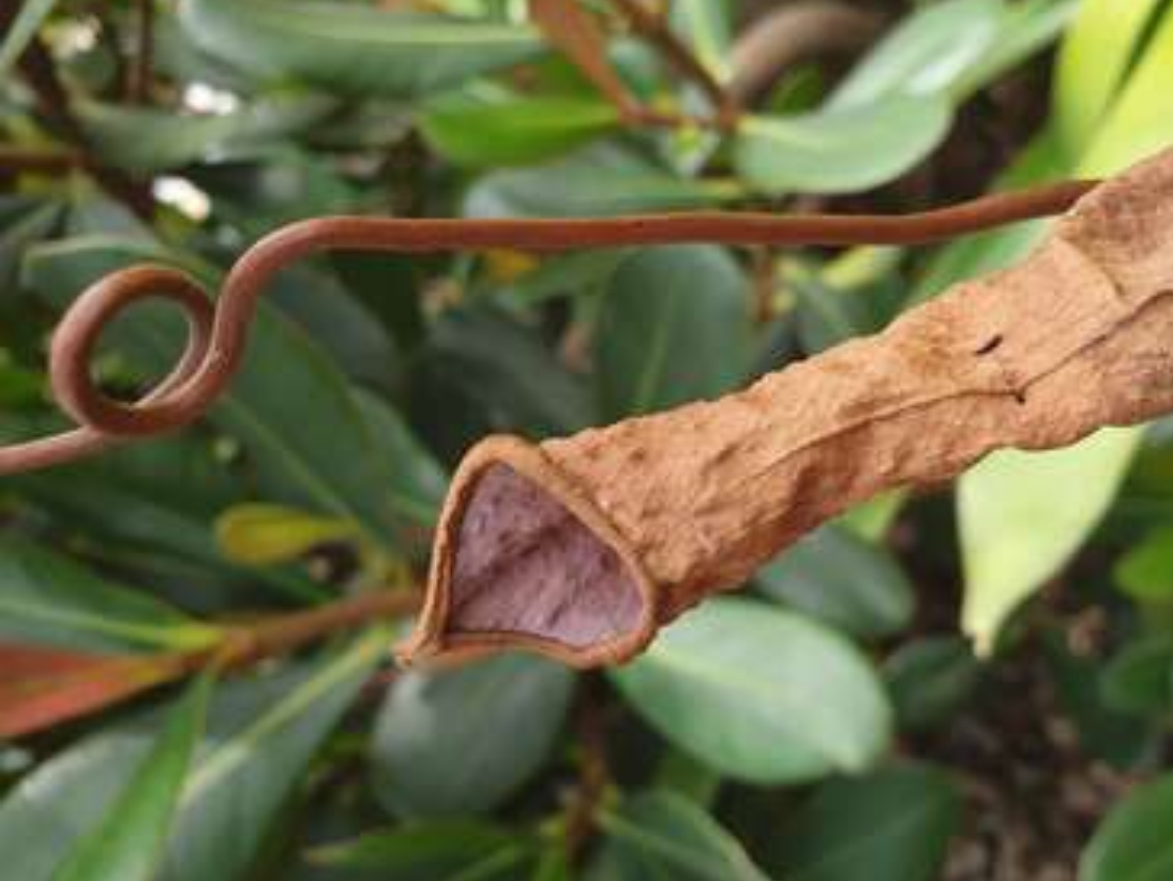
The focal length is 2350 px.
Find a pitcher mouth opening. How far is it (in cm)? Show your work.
Location: (531, 567)
Endpoints: (445, 506), (641, 647)
Span in pixels = √((641 - 445)² + (647 - 506)²) = 241 px
Actual span ≈ 2.4 cm
Distance from the camera = focal length · actual span / span in pixels = 2350 · 2.4 / 241 = 23.4 cm
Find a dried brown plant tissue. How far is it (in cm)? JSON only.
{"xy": [940, 381], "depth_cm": 23.8}
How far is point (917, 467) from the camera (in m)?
0.237
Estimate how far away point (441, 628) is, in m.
0.238
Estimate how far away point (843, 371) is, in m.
0.238
